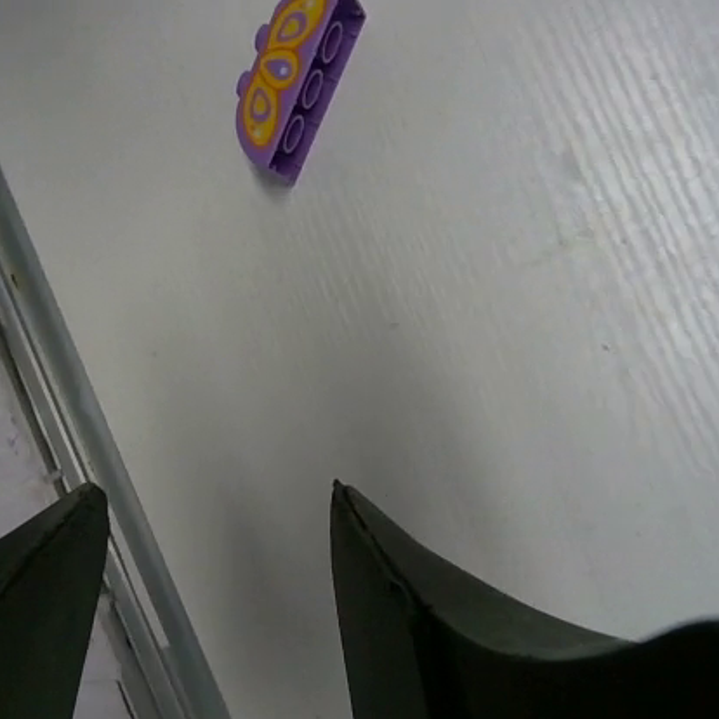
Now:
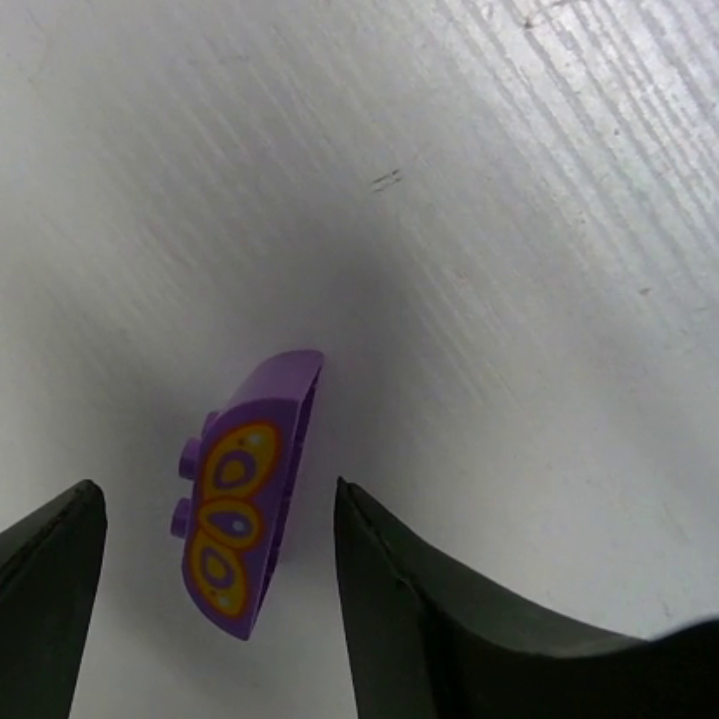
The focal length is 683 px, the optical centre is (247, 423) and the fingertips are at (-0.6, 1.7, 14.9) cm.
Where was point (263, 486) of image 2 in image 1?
[306, 39]
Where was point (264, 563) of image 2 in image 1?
[293, 101]
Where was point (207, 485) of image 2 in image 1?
[271, 39]
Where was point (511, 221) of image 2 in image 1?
out of view
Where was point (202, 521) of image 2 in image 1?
[260, 67]
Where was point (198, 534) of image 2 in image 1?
[255, 78]
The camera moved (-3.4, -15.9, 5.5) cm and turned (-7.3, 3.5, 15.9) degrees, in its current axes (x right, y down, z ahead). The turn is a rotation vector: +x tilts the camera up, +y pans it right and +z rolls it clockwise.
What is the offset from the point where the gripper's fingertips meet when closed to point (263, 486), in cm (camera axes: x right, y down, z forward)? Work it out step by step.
Same point in image 1: (306, 39)
Lens distortion: small
Corrected for the turn = (306, 39) rotated by (7.3, -3.5, -15.9) degrees = (138, -80)
Shift in y = -80 - 486 = -566 px
Pixels from centre = -80 - 423 = -503 px
Depth = (focal length * move down - pixels from centre * move ahead) / shift = (683 * (-15.9) - (-503) * 5.5) / (-566) = (-10859.7 - (-2766.5)) / (-566) = -8093.2 / (-566) = 14.3 cm
Right of the camera = (x - centre x) * depth / focal length = (263 - 247) * 14.3 / 683 = 0.3 cm
Down from the camera = (y - centre y) * depth / focal length = (486 - 423) * 14.3 / 683 = 1.3 cm
Offset = (right, down, depth) - fingertips = (0.3, 1.3, 14.3) - (-0.6, 1.7, 14.9) = (0.9, -0.4, -0.6) cm
If I closed now, would that point be between the fingertips? yes
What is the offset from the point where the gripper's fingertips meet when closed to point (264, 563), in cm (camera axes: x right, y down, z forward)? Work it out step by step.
Same point in image 1: (293, 101)
Lens distortion: small
Corrected for the turn = (293, 101) rotated by (7.3, -3.5, -15.9) degrees = (144, -7)
Shift in y = -7 - 563 = -570 px
Pixels from centre = -7 - 423 = -430 px
Depth = (focal length * move down - pixels from centre * move ahead) / shift = (683 * (-15.9) - (-430) * 5.5) / (-570) = (-10859.7 - (-2365)) / (-570) = -8494.7 / (-570) = 14.9 cm
Right of the camera = (x - centre x) * depth / focal length = (264 - 247) * 14.9 / 683 = 0.4 cm
Down from the camera = (y - centre y) * depth / focal length = (563 - 423) * 14.9 / 683 = 3.1 cm
Offset = (right, down, depth) - fingertips = (0.4, 3.1, 14.9) - (-0.6, 1.7, 14.9) = (1.0, 1.4, 0.0) cm
If I closed now, would that point be between the fingertips? yes
